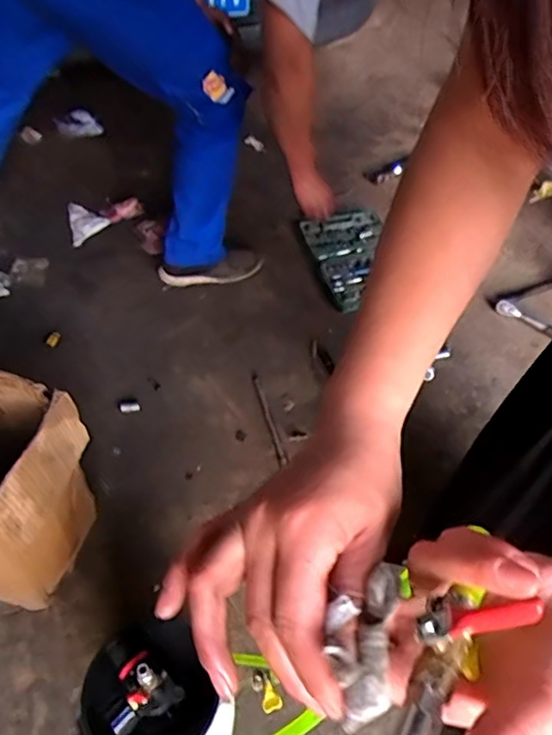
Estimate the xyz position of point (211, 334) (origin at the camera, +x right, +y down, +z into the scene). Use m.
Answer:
(-0.159, -0.082, 1.419)

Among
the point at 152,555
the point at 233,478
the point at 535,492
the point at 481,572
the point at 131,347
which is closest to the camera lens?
the point at 481,572

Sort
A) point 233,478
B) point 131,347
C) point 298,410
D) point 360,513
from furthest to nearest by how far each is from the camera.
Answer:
1. point 131,347
2. point 298,410
3. point 233,478
4. point 360,513

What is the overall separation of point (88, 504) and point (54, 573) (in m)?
0.13

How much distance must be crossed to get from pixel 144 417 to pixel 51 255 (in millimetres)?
642

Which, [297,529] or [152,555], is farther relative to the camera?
[152,555]

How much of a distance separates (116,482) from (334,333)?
0.67m

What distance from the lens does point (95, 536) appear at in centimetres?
107.7

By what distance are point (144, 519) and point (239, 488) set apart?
0.19 meters

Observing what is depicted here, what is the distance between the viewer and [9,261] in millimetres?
1569

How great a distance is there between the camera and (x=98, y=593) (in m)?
1.03

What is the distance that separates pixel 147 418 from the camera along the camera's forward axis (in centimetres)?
126.9

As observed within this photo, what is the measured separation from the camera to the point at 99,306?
148.9 cm

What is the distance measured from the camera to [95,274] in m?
1.56

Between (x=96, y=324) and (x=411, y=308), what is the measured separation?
4.100 ft

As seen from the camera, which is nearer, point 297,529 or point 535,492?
point 297,529

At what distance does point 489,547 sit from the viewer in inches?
9.76

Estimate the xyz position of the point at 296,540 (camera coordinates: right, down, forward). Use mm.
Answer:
(9, 78, 257)

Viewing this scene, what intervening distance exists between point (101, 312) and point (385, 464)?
1305 millimetres

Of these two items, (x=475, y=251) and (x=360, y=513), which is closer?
(x=360, y=513)

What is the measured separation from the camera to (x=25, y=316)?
4.723 ft

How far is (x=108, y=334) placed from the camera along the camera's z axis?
1.46 meters

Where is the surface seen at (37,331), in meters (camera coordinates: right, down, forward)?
(-0.591, -0.088, 1.421)
